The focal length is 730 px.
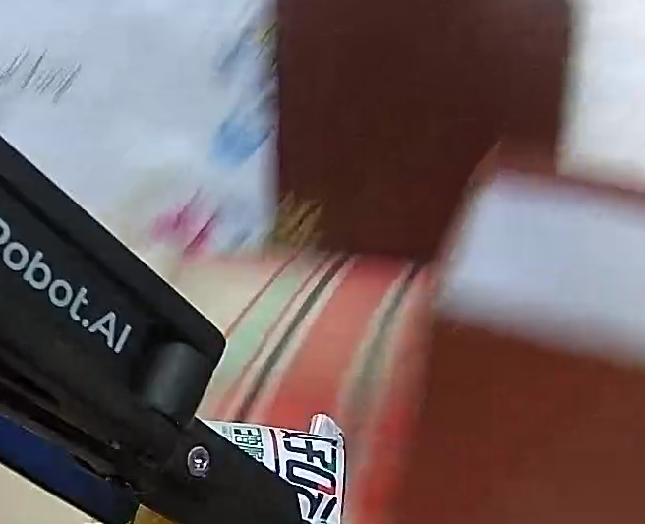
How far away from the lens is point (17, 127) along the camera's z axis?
21.38 inches

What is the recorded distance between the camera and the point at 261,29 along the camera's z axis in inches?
19.30

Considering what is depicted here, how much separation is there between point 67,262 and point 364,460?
0.242 metres

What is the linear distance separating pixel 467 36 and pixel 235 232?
0.716ft

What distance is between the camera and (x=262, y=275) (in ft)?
1.573

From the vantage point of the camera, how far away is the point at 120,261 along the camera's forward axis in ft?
0.262

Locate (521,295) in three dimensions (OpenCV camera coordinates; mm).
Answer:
(104, 15, 372)

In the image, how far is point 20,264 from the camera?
73 millimetres

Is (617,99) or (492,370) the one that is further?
(617,99)

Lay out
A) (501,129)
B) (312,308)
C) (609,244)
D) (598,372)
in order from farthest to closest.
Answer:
(501,129) > (312,308) > (609,244) > (598,372)

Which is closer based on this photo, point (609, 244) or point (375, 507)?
point (375, 507)

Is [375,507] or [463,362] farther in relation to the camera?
[375,507]

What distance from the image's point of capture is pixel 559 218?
0.351 m

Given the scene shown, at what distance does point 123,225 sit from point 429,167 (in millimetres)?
235

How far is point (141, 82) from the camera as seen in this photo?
0.516 metres

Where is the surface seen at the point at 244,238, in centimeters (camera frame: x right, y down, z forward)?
(-5.7, -1.7, 53.6)

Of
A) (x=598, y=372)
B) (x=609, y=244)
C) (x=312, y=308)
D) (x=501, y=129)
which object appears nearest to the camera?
(x=598, y=372)

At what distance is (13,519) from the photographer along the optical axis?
0.239 metres

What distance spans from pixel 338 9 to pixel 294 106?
75mm

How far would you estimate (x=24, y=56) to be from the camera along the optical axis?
52.5 centimetres

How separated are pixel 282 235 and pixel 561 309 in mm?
227

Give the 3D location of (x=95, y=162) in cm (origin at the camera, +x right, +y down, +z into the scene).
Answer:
(-17.1, -7.9, 54.1)

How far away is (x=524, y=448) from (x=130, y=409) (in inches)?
5.95
